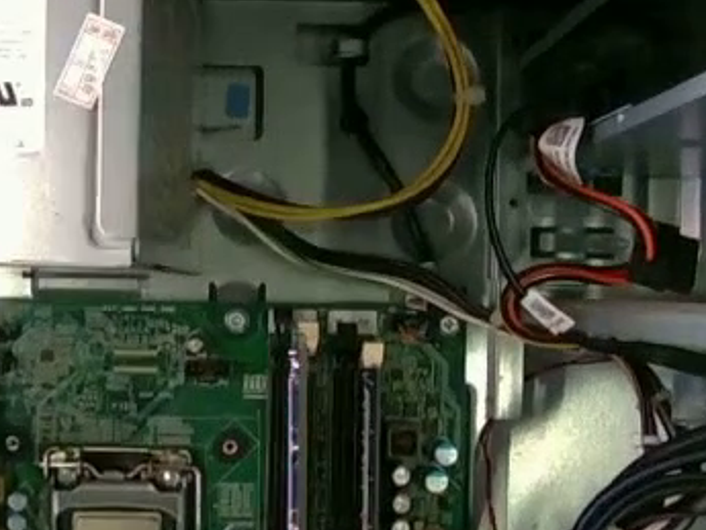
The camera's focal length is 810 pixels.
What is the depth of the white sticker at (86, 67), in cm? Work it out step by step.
True span ≈ 1.5 cm
Opposite edges: (72, 103), (106, 19)
Span in pixels = sqrt((106 - 72)^2 + (103 - 19)^2) = 91 px
Depth = focal length * true span / span in pixels = 810 * 1.5 / 91 = 13.4 cm
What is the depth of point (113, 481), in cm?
27.3
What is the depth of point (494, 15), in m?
0.282
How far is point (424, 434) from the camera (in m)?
0.277
